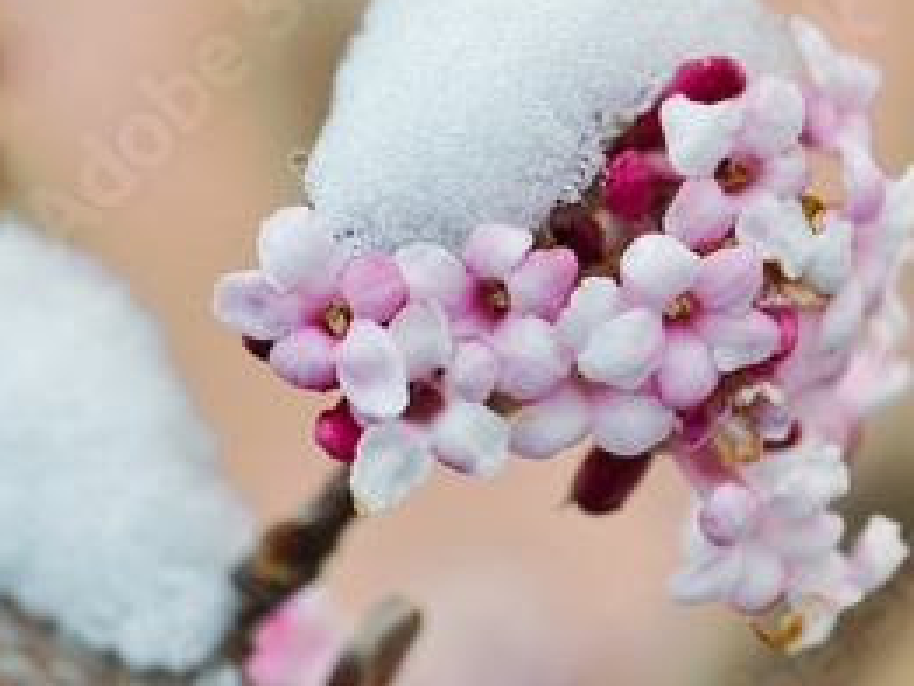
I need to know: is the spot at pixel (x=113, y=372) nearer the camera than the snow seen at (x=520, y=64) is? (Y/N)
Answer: N
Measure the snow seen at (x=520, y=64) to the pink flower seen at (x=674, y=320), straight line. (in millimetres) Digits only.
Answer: 16
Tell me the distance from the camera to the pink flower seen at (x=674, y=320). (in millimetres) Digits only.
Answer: 122
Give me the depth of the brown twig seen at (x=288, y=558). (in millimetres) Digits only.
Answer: 139
